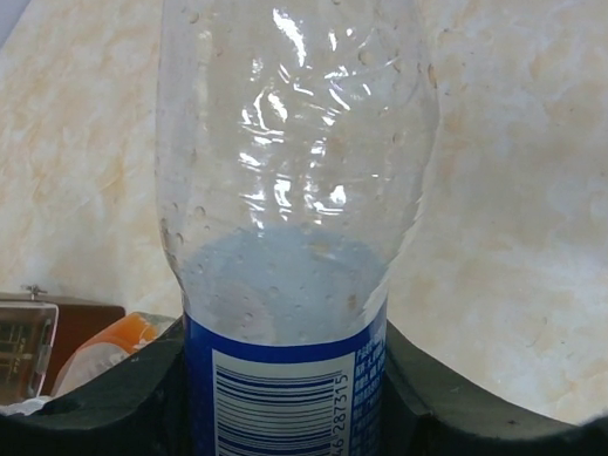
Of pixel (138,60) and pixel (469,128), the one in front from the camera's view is pixel (469,128).
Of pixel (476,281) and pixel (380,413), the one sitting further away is pixel (476,281).
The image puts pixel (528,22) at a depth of thirty-seven centimetres.
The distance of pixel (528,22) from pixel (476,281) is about nineteen centimetres.
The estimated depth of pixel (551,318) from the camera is thirty-one centimetres.
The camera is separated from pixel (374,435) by ten centimetres.
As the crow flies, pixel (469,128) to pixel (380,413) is twenty-nine centimetres.
